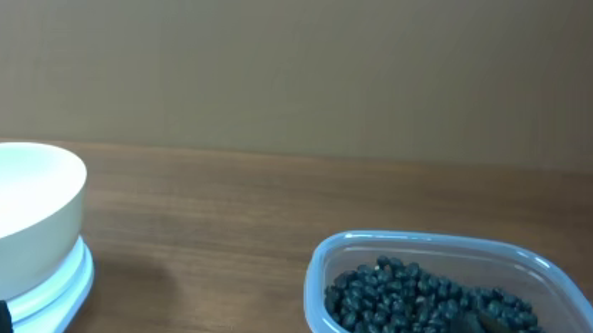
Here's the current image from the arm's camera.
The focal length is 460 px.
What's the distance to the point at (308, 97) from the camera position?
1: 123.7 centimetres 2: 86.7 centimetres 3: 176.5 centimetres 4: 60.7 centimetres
4: 60.7 centimetres
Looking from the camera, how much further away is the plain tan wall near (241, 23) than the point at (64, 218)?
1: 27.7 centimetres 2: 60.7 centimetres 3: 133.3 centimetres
1: 27.7 centimetres
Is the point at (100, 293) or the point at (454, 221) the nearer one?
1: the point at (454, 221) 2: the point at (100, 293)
2: the point at (100, 293)
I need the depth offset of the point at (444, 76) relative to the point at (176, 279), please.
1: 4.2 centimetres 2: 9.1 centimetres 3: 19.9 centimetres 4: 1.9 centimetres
3: 19.9 centimetres
